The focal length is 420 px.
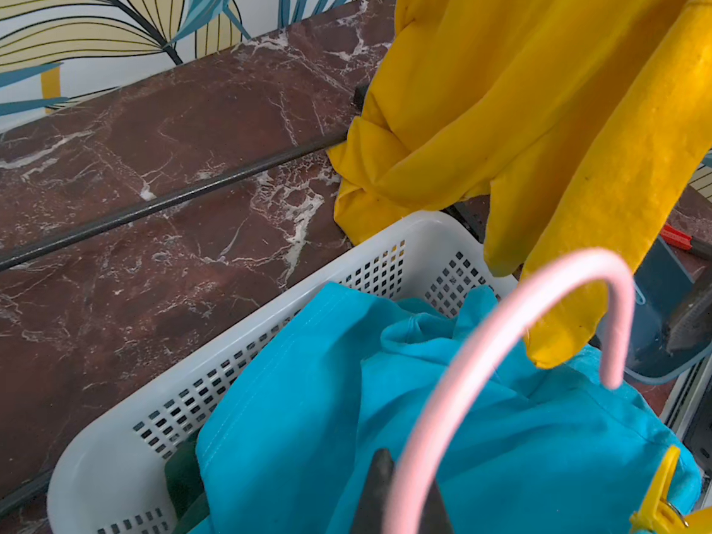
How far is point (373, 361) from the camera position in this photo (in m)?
0.302

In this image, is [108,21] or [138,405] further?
[108,21]

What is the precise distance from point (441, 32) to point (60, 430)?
445mm

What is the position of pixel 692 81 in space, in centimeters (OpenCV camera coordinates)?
(13.0, -6.7, 14.5)

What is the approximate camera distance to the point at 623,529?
0.213m

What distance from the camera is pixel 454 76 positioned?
33.5cm

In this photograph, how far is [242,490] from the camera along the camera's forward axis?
0.968ft

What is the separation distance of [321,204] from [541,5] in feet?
1.084

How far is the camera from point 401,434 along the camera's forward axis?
29.0 centimetres

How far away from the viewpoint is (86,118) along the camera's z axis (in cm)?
52.0

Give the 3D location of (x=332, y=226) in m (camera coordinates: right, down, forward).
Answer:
(-0.024, -0.046, 0.504)

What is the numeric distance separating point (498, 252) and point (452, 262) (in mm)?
110

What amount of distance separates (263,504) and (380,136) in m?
0.343

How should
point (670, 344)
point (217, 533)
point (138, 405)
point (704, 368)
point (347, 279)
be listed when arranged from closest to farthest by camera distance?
point (670, 344), point (217, 533), point (138, 405), point (347, 279), point (704, 368)

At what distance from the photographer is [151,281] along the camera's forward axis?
1.468 ft

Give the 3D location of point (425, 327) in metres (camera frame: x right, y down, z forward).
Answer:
(0.057, 0.043, 0.334)

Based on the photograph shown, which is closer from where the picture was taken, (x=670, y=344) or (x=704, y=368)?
(x=670, y=344)

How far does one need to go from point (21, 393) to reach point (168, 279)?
13.6 cm

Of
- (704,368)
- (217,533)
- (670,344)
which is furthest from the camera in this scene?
(704,368)

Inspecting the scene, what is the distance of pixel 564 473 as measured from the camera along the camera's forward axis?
0.798 ft

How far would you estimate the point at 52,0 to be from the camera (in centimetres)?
45.6

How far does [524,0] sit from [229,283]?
0.359 meters

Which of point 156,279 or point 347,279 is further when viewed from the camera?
point 156,279
